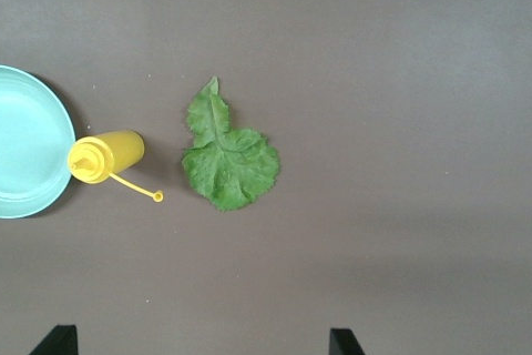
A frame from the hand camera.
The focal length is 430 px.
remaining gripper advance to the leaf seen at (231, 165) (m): 0.407
